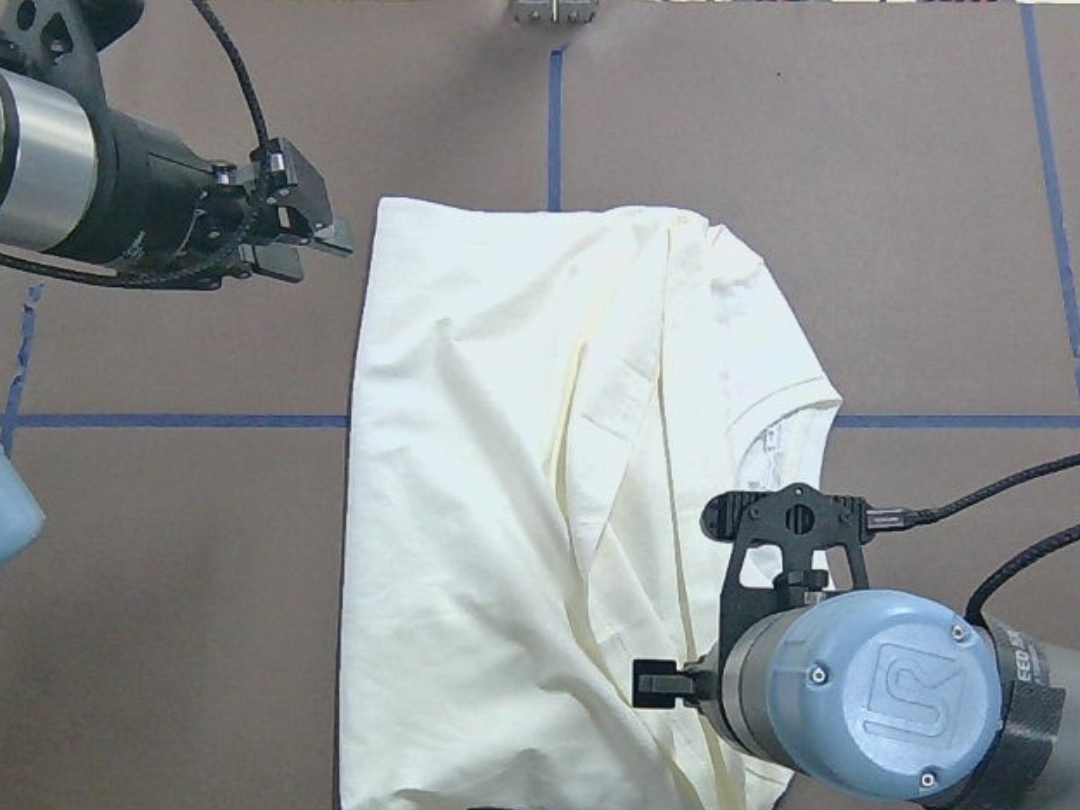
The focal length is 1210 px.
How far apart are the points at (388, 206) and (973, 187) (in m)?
0.470
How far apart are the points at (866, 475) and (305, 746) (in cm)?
44.3
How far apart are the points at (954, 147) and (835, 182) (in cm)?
10.5
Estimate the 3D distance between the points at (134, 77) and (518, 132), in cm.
32.0
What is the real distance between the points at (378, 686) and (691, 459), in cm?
27.5
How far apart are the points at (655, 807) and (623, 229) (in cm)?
44.1
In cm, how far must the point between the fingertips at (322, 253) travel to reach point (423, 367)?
17.9
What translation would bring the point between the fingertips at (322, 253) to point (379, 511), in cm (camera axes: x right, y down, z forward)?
1.3, 14.9, 12.8
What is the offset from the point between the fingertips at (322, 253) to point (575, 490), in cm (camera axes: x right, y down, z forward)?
15.1, 13.5, 11.8
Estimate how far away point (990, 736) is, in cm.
43.5
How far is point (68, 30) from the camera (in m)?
0.577
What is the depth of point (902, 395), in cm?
90.5
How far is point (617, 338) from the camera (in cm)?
88.7
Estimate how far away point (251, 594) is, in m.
0.851
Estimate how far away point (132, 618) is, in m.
0.840
